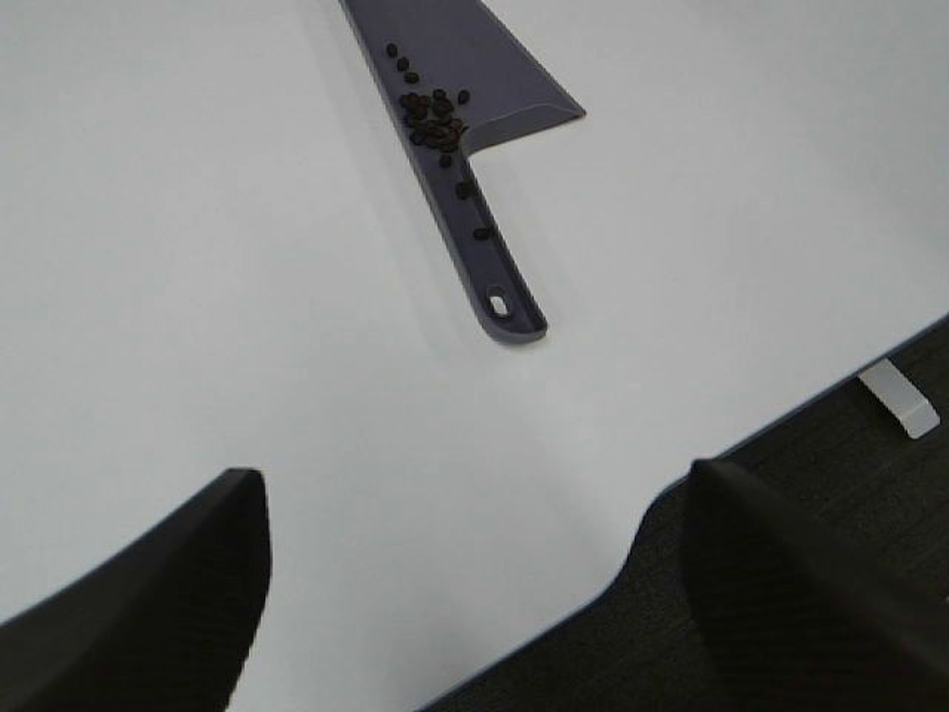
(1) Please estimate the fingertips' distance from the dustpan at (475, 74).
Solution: around 38.4 cm
